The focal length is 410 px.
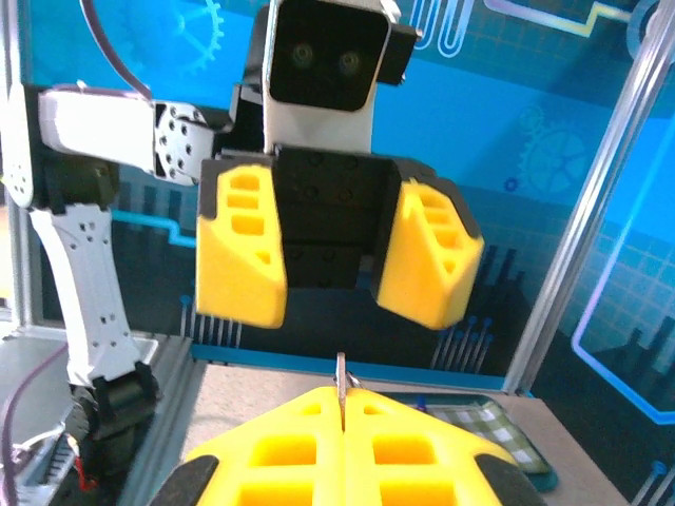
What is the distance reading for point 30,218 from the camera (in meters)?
0.711

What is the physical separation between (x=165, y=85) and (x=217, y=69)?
0.090 m

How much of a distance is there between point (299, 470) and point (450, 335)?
89.1cm

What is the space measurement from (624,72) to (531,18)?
0.701 ft

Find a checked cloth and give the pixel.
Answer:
[495,434]

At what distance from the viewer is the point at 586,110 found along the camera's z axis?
761 mm

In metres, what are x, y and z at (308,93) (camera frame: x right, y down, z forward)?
(-0.012, -0.067, 0.167)

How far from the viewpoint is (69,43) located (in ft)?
2.054

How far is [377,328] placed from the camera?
87.2cm

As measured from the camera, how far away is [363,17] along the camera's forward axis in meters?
0.150

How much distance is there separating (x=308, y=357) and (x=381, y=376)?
0.163 metres

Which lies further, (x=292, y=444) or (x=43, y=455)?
(x=43, y=455)

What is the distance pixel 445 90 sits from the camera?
0.716m

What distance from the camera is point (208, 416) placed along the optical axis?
2.109ft

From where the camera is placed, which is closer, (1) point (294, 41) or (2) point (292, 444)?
(2) point (292, 444)

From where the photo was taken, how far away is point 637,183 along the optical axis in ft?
2.438

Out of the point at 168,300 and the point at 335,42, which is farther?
the point at 168,300

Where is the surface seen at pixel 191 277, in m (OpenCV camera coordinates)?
(-0.280, 0.039, 0.782)
